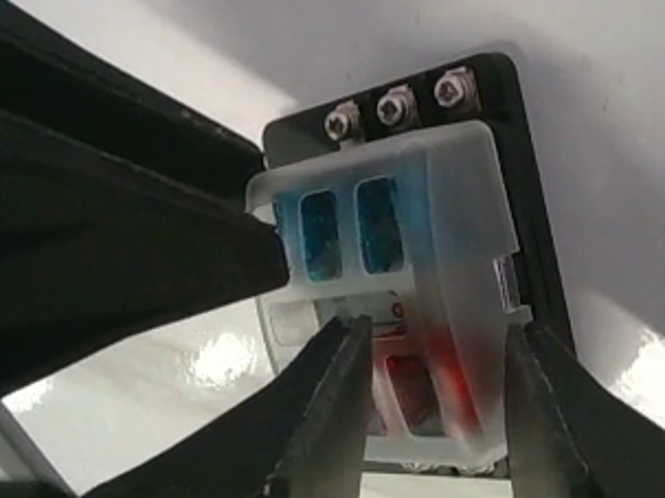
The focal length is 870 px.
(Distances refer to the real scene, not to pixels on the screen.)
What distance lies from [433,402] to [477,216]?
0.111 feet

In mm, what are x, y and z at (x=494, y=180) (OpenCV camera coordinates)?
(28, -12, 148)

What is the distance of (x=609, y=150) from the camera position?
0.149 meters

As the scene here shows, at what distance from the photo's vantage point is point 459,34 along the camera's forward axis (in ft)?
0.549

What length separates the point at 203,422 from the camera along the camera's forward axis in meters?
0.254

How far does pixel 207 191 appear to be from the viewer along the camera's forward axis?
178 mm

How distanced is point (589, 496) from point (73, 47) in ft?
0.419

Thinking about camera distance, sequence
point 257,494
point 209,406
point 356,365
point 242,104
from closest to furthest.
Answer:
point 257,494, point 356,365, point 242,104, point 209,406

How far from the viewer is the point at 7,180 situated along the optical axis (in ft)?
0.426

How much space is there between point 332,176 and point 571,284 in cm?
5.0

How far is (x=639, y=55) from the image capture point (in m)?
0.142

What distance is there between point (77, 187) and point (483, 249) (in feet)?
0.213

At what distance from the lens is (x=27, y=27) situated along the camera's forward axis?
15.8 cm

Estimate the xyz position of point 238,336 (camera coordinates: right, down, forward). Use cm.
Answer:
(-2.4, 2.3, 23.5)

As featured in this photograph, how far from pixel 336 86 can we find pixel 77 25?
4.13 inches

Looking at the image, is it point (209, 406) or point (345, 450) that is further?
point (209, 406)

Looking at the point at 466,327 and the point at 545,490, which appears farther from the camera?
the point at 466,327

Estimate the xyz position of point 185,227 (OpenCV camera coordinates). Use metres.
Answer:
(-0.023, -0.004, 0.143)

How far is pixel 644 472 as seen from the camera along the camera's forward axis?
7.8 centimetres

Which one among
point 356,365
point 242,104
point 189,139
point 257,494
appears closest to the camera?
point 257,494

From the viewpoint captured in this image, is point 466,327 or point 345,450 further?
point 466,327

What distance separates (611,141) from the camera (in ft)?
0.488

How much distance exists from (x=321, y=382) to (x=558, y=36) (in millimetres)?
82
